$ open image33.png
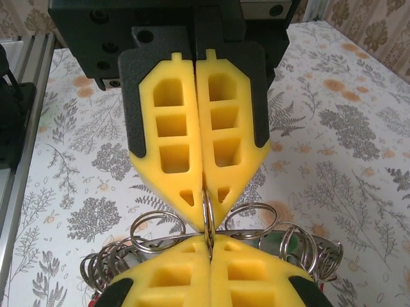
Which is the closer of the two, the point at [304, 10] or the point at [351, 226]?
point at [351, 226]
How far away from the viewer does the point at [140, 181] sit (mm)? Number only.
342
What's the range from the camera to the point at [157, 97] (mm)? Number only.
92
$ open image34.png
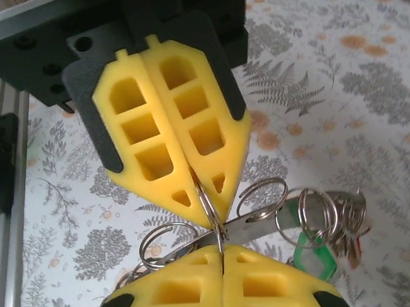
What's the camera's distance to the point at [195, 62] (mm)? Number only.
94
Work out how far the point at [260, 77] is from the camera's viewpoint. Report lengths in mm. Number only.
453
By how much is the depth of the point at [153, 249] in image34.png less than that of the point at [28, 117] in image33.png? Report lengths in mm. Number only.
102
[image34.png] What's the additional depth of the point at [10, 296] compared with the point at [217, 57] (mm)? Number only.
216
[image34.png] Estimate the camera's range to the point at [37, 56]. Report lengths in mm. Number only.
105
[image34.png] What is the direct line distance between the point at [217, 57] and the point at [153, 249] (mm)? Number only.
263
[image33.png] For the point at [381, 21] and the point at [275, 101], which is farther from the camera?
point at [381, 21]
